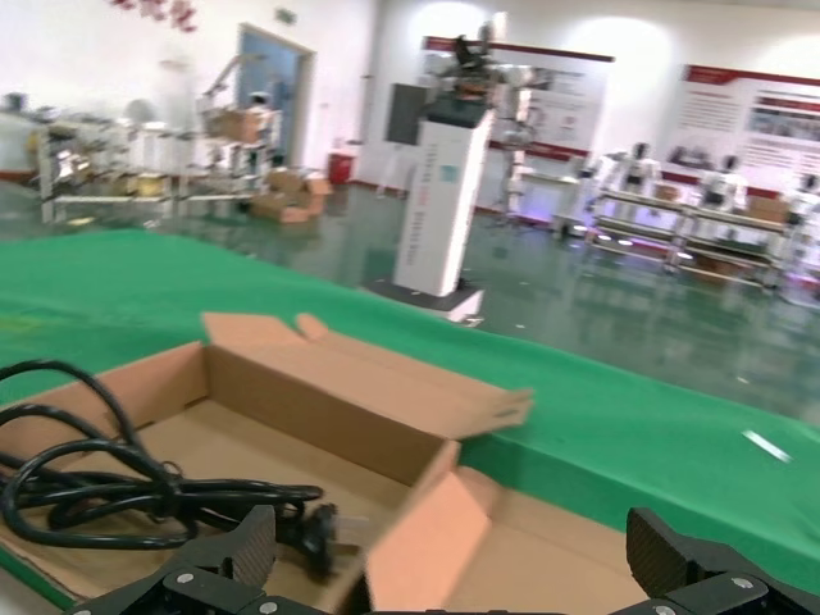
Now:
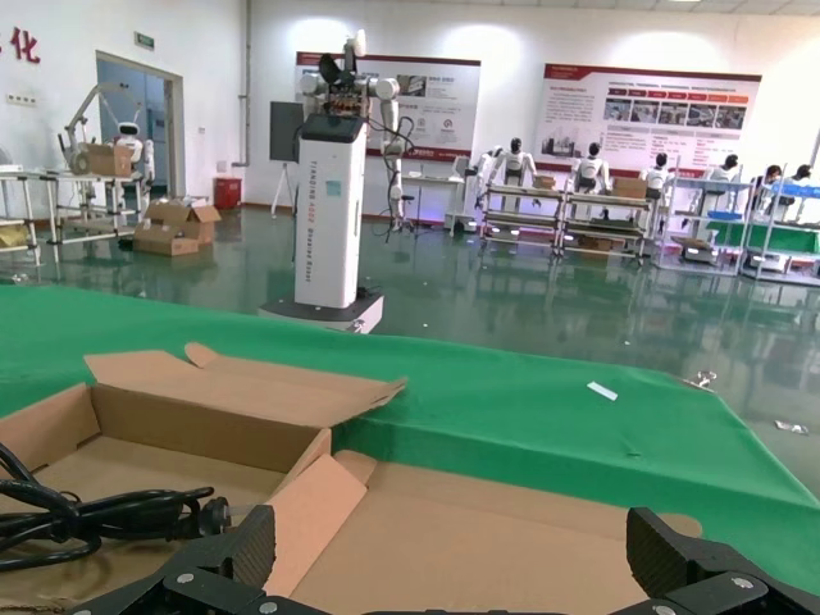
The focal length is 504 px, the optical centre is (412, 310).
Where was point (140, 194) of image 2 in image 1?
[260, 161]
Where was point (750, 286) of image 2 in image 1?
out of view
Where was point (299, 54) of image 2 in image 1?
[426, 38]
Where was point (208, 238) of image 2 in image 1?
[316, 210]
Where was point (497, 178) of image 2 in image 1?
[616, 183]
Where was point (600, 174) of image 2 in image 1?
[732, 191]
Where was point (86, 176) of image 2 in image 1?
[217, 139]
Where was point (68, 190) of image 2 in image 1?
[200, 151]
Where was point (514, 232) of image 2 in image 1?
[624, 242]
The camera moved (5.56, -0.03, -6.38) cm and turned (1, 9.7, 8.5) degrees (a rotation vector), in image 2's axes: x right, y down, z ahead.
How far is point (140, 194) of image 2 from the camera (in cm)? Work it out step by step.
Same point in image 1: (260, 161)
Lens distortion: small
Without the rotation = (260, 161) rotated by (-1, -9.7, -8.5) degrees = (140, 192)
Shift in y = 192 - 194 = -2 px, too small to triangulate
Depth: about 502.8 cm
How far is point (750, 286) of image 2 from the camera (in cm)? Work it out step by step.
Same point in image 1: out of view, so can't triangulate
Depth: about 514.5 cm
